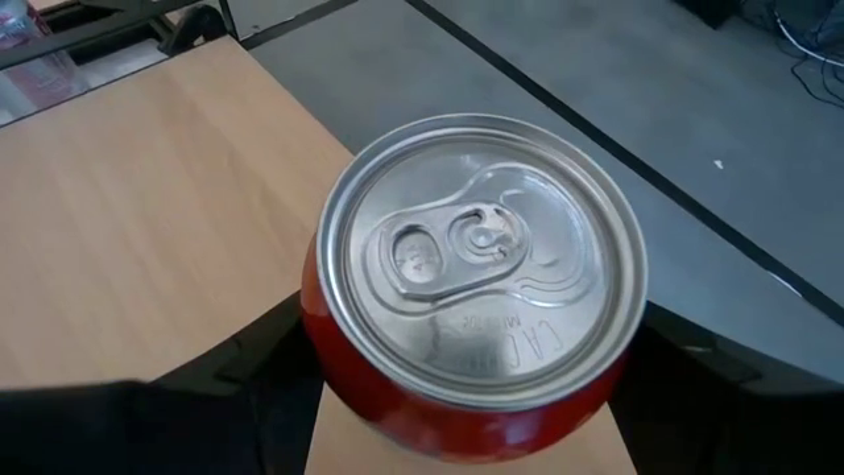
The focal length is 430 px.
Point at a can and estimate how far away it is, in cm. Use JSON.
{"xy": [476, 272], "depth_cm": 7.1}
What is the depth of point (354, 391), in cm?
7.3
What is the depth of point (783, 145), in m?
1.640
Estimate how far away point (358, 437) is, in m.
0.176
